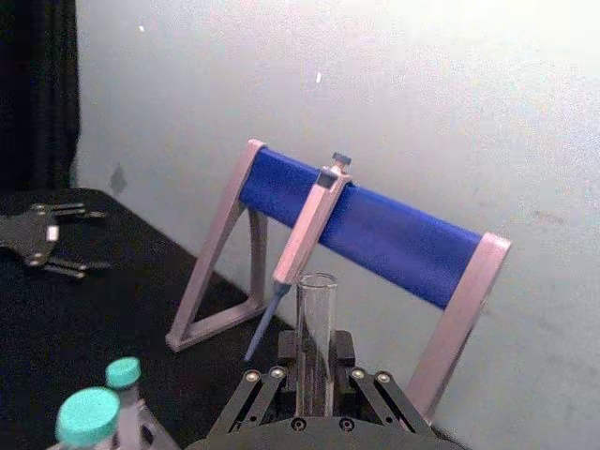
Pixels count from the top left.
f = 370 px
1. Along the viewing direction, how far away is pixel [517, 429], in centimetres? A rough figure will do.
Around 40cm.
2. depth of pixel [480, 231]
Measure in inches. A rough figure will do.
It's roughly 16in from the lens.
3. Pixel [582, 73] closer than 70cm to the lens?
yep
